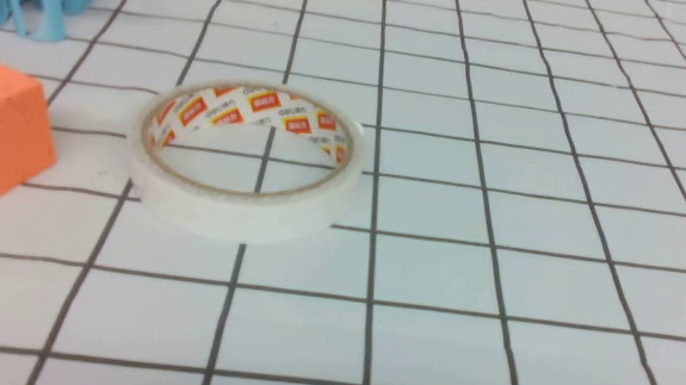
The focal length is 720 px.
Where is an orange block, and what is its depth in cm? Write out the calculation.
Position in the image: (22, 125)
Edge pixels: (28, 75), (28, 180)
Size in the image = 180 − 75 = 105 px
Physical size ≈ 4.4 cm
Distance from the camera = focal length × physical size / size in the image = 720 × 4.4 / 105 = 30.2 cm
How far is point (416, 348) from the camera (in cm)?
27.7
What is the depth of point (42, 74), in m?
0.380
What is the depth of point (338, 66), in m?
0.439
